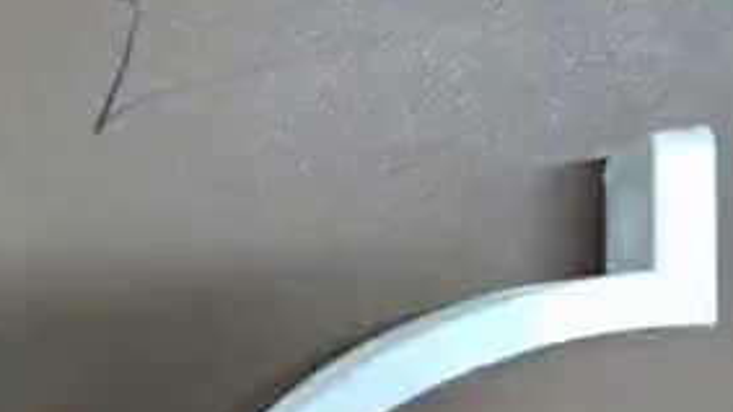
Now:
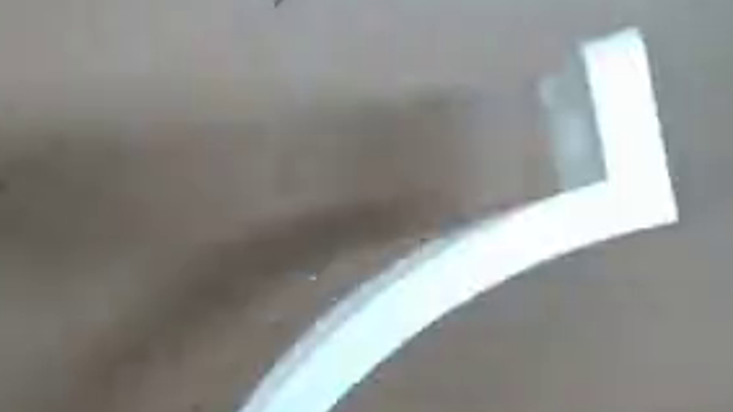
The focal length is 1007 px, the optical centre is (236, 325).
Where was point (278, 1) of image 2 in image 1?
[107, 118]
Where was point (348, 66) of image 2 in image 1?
[205, 205]
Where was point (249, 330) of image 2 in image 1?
out of view
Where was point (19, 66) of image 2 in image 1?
out of view
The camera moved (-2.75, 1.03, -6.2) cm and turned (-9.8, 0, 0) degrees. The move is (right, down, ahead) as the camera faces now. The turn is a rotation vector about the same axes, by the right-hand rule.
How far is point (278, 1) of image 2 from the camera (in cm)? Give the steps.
Match in image 1: (107, 118)
Lens distortion: small
Without the rotation = (107, 118) rotated by (9.8, 0, 0) degrees = (100, -70)
Shift in x = 100 - 278 = -178 px
Pixels from centre = 100 - 236 = -136 px
Depth = (focal length * move right - pixels from centre * move ahead) / shift = (1007 * (-2.75) - (-136) * (-6.2)) / (-178) = (-2769.25 - 843.2) / (-178) = -3612.45 / (-178) = 20.3 cm
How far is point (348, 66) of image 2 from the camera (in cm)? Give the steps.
Match in image 1: (205, 205)
Lens distortion: small
Without the rotation = (205, 205) rotated by (9.8, 0, 0) degrees = (204, 25)
Shift in x = 204 - 348 = -144 px
Pixels from centre = 204 - 236 = -32 px
Depth = (focal length * move right - pixels from centre * move ahead) / shift = (1007 * (-2.75) - (-32) * (-6.2)) / (-144) = (-2769.25 - 198.4) / (-144) = -2967.65 / (-144) = 20.6 cm
